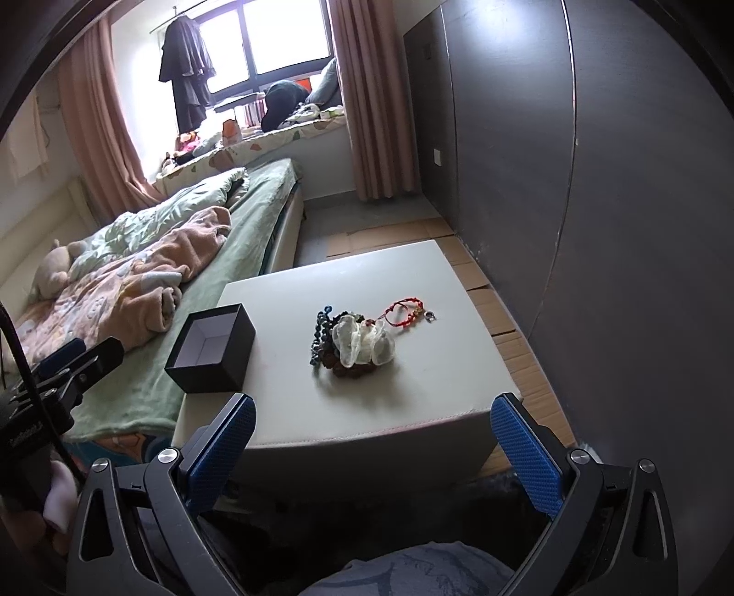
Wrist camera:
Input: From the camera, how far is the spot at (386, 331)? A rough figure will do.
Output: 35 centimetres
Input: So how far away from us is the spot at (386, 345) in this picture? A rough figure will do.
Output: 34 centimetres
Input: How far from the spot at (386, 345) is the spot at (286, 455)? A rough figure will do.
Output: 18 centimetres
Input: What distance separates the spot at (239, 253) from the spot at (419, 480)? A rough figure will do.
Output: 68 centimetres
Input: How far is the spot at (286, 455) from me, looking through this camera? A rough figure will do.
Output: 29 centimetres
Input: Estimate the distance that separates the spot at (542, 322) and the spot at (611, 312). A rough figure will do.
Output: 30 centimetres
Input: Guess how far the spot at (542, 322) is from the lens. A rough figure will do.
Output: 74 centimetres
